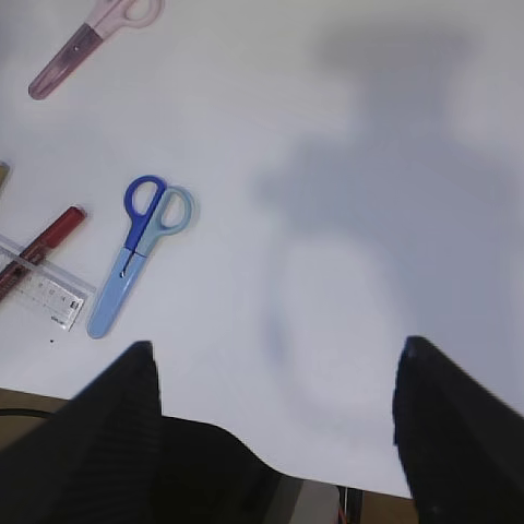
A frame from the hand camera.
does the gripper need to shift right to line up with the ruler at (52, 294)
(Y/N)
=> N.
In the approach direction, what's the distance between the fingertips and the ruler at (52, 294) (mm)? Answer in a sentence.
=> Projected onto the approach axis, the distance from the fingertips to the ruler at (52, 294) comes to 249 mm.
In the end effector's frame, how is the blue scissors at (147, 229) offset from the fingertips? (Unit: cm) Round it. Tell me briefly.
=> Shift 9 cm left, 8 cm down and 25 cm forward.
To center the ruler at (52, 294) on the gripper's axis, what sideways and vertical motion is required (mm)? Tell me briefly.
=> You'd move 158 mm left and 126 mm down.
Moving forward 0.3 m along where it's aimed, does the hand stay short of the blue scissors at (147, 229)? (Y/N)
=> N.
